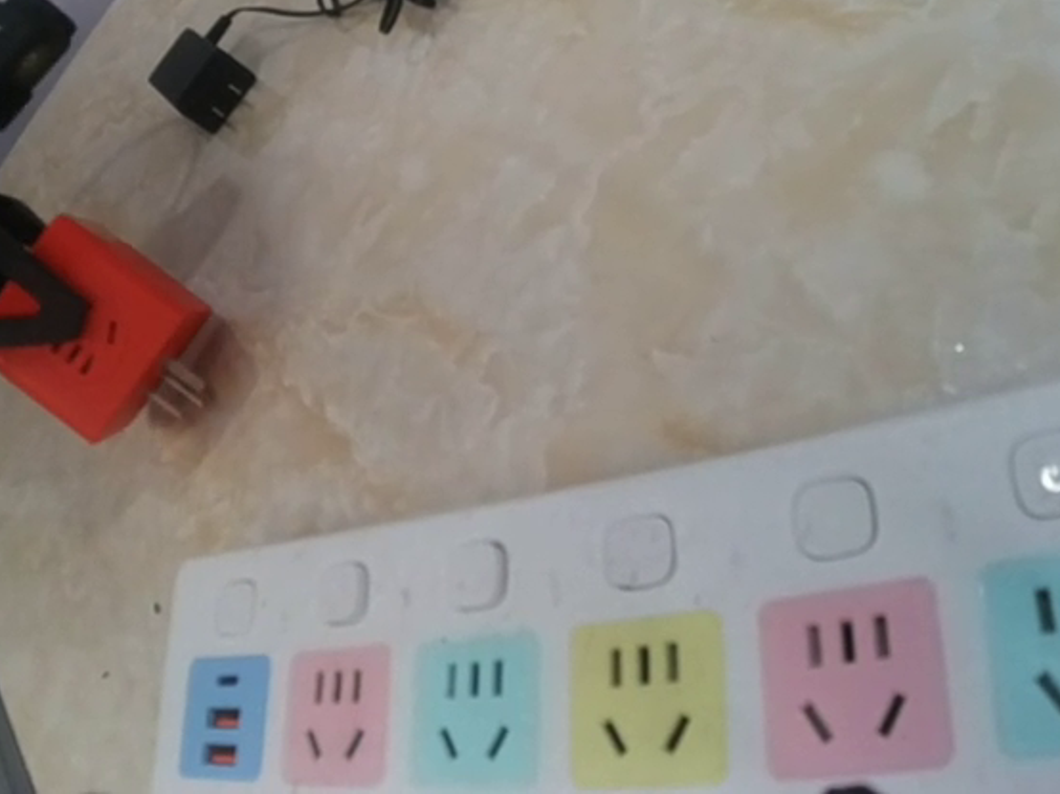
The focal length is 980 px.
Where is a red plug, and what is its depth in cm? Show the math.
Position in the image: (100, 377)
Endpoints: (51, 410), (158, 270)
Size in the image = √((158 − 51)² + (410 − 270)²) = 176 px
Physical size ≈ 6.3 cm
Distance from the camera = focal length × physical size / size in the image = 980 × 6.3 / 176 = 35.1 cm
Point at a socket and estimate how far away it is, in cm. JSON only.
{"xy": [649, 708], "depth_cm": 18.3}
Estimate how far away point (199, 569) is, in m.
0.282
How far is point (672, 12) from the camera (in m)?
0.303
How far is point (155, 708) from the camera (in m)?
0.314
